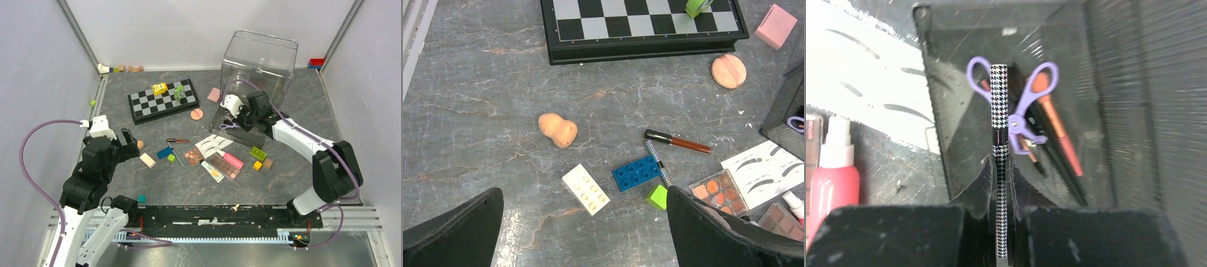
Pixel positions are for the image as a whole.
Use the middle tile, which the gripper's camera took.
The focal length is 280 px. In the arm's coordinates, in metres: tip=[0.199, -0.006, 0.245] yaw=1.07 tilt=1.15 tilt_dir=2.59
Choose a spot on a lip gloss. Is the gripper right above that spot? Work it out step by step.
Lip gloss: pixel (678, 141)
Going straight down, the gripper lands at: (563, 218)
Offset right in the picture ≈ 0.165 m
Offset up in the picture ≈ 0.111 m
Picture right, in the arm's axes = (cos(yaw), sin(yaw)) = (cos(1.07), sin(1.07)) = (0.480, 0.877)
Picture up, in the arm's axes = (-sin(yaw), cos(yaw)) = (-0.877, 0.480)
Move = offset right · picture right + offset up · picture up = 0.165 · (0.480, 0.877) + 0.111 · (-0.877, 0.480) = (-0.018, 0.198) m
Target = tip + move = (0.199, -0.006) + (-0.018, 0.198) = (0.181, 0.192) m
Length of the move = √((-0.018)² + 0.198²) = 0.199 m
Lined up (within 0.02 m)? 0.199 ≥ 0.02, so no
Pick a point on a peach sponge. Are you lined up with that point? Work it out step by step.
Peach sponge: pixel (558, 130)
Going straight down, the gripper lands at: (563, 218)
Offset right in the picture ≈ -0.009 m
Offset up in the picture ≈ 0.111 m
Picture right, in the arm's axes = (cos(yaw), sin(yaw)) = (cos(1.07), sin(1.07)) = (0.480, 0.877)
Picture up, in the arm's axes = (-sin(yaw), cos(yaw)) = (-0.877, 0.480)
Move = offset right · picture right + offset up · picture up = -0.009 · (0.480, 0.877) + 0.111 · (-0.877, 0.480) = (-0.102, 0.045) m
Target = tip + move = (0.199, -0.006) + (-0.102, 0.045) = (0.097, 0.039) m
Length of the move = √((-0.102)² + 0.045²) = 0.111 m
Lined up (within 0.02 m)? 0.111 ≥ 0.02, so no
